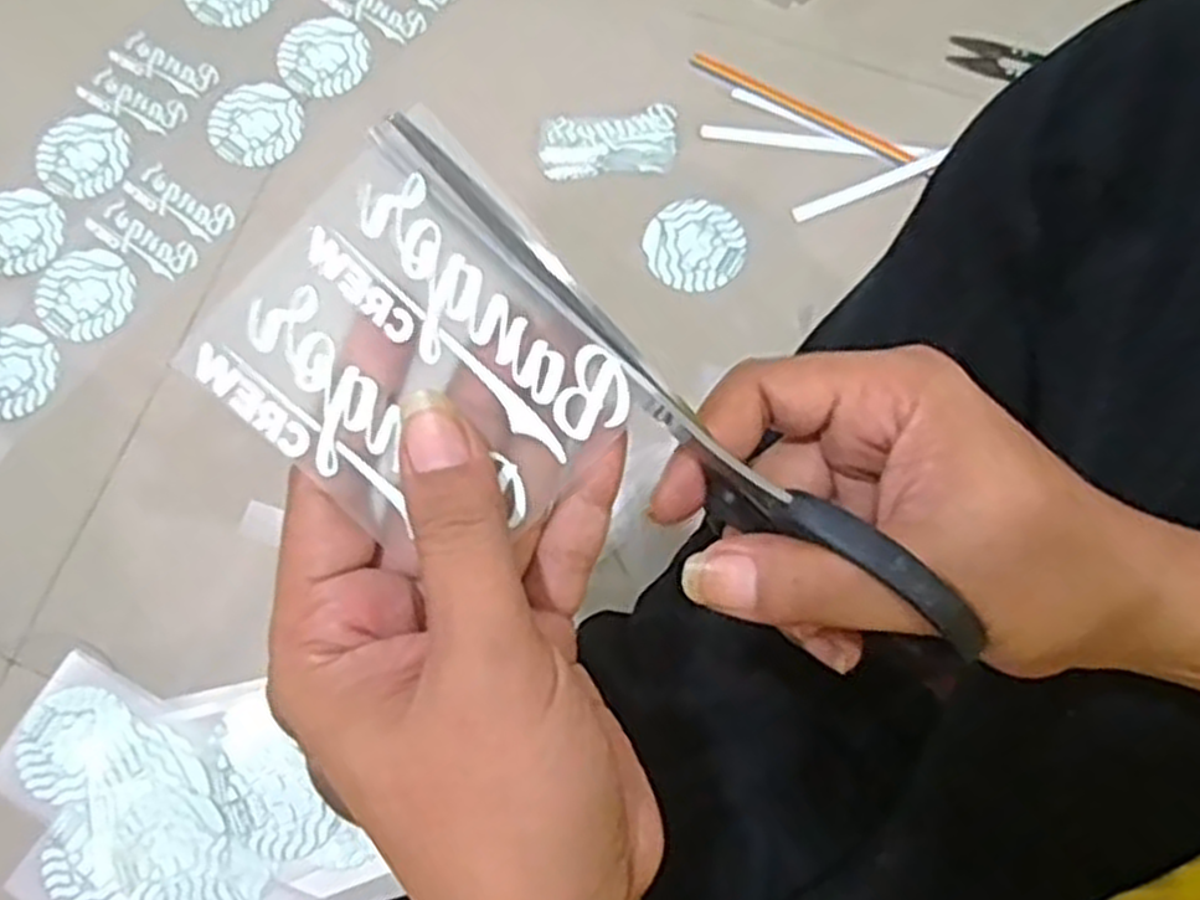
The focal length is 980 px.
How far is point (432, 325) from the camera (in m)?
0.235
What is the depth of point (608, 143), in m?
0.689
